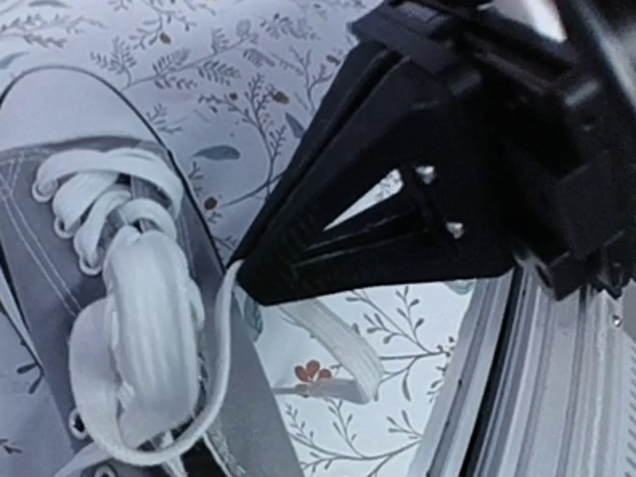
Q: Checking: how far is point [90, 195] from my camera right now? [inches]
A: 6.2
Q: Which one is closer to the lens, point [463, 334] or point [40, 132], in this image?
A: point [40, 132]
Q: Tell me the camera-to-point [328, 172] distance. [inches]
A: 5.5
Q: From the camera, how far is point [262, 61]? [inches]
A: 13.5
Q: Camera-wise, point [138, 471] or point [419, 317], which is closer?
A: point [138, 471]
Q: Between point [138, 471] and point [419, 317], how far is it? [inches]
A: 7.1
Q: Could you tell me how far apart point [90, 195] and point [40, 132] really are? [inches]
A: 1.7
